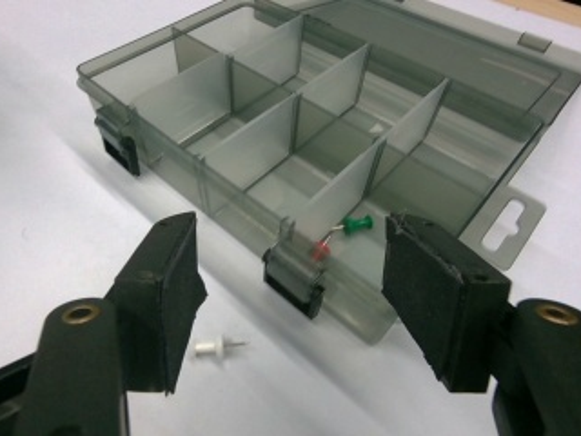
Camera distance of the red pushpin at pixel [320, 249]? That's 13.8 cm.
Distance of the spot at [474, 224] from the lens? 15.7 cm.
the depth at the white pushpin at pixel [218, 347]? Roughly 15.0 cm.
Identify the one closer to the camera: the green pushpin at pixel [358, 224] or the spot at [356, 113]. That's the green pushpin at pixel [358, 224].
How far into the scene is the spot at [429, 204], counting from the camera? About 18.1 cm.
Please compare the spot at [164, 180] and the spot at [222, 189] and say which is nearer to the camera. Going with the spot at [222, 189].
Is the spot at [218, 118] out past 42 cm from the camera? No
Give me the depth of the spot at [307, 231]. Roughly 16.3 cm.
